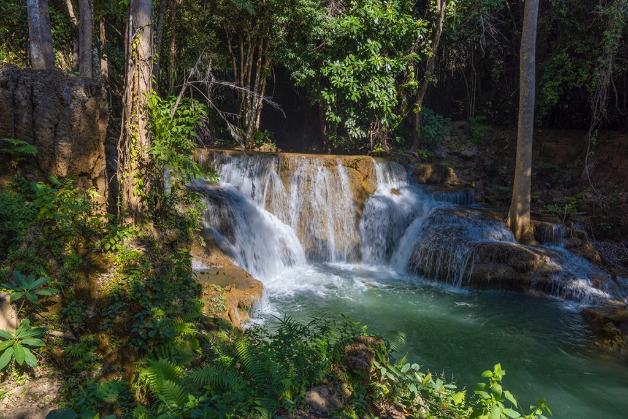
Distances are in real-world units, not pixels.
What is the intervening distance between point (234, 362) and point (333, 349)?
1.02 m

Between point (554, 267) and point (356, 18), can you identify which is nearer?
point (554, 267)

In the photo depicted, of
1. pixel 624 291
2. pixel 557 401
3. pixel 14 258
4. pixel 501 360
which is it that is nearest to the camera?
pixel 14 258

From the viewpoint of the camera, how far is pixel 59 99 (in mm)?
4508

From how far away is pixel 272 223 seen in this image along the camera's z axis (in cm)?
962

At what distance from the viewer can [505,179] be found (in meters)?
13.4

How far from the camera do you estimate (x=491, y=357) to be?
546 cm

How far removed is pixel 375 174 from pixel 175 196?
7.52 meters

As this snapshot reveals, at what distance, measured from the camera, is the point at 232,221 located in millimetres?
8547

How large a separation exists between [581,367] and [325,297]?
13.9ft

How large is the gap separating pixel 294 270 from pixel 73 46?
10.4 m

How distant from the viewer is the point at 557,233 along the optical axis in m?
9.09

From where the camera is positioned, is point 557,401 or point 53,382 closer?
point 53,382

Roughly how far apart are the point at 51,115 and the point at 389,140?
12381 mm

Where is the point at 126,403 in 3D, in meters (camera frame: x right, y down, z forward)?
(-1.49, 1.54, 2.87)

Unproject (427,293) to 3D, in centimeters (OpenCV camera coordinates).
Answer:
(249, 185, 794)

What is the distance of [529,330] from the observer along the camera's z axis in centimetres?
636

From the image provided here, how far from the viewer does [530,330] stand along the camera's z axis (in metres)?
6.36

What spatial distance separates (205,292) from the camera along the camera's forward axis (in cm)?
495

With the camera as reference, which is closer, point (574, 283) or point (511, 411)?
point (511, 411)

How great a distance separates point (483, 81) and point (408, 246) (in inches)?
464

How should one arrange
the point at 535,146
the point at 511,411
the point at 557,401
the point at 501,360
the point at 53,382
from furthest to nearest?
the point at 535,146 → the point at 501,360 → the point at 557,401 → the point at 53,382 → the point at 511,411

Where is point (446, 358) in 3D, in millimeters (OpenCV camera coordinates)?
(1968, 2219, 5379)
